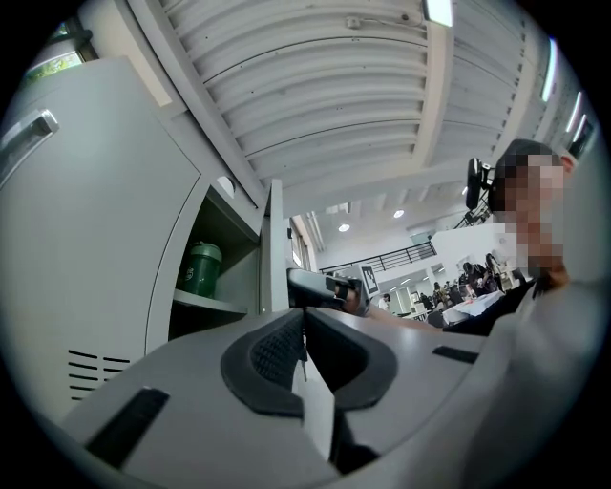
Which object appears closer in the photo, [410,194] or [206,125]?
[206,125]

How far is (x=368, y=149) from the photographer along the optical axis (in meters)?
1.259

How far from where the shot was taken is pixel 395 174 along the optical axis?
128.0cm

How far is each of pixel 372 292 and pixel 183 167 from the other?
41.7cm

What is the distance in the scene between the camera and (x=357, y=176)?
4.527 feet

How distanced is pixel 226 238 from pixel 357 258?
256.51 inches

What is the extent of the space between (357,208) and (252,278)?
5491 millimetres

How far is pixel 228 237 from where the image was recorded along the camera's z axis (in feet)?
1.409

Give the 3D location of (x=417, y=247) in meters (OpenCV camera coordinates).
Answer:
(5.583, 0.375, 6.080)

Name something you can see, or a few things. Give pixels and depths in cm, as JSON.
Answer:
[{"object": "green container", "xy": [200, 267], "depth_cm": 29.3}]

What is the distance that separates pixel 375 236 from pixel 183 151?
718.5 cm

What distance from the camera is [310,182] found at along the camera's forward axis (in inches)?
59.43

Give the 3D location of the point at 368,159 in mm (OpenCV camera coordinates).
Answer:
(691, -871, 1366)

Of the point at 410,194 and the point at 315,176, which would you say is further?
the point at 410,194

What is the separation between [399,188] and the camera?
1.383 meters

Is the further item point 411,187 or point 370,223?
point 370,223

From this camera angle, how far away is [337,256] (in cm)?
658.4

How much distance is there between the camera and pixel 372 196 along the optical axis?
1460 mm
